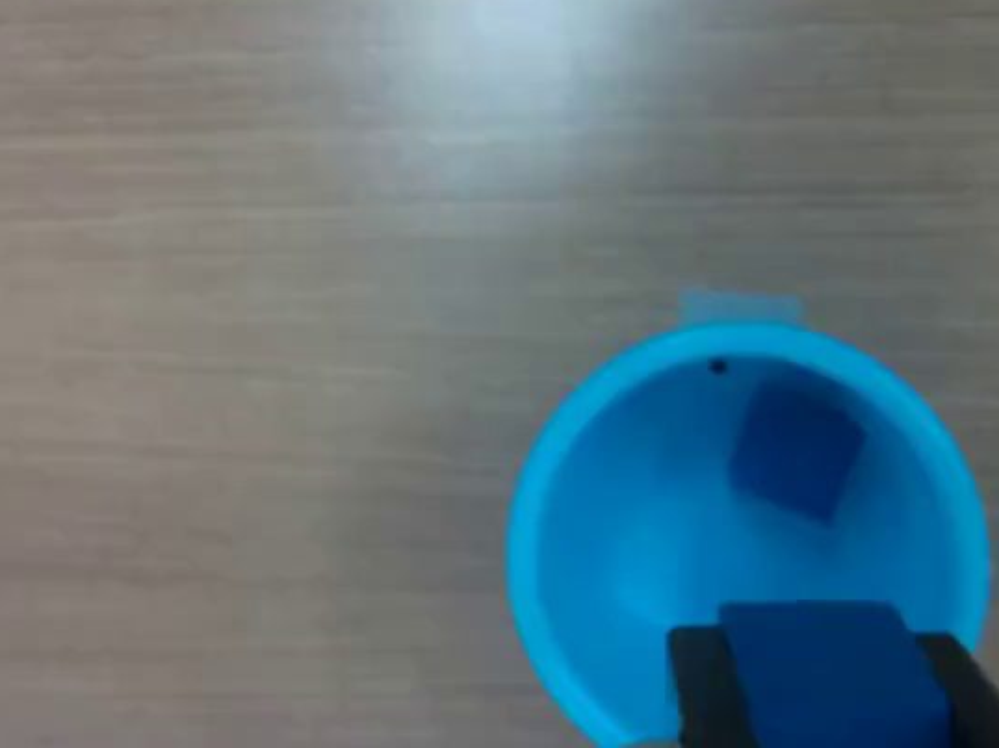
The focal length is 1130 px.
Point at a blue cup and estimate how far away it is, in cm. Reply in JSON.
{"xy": [635, 535], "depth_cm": 30.6}
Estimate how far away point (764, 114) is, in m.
0.307
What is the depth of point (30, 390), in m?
0.326
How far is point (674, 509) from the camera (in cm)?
30.7
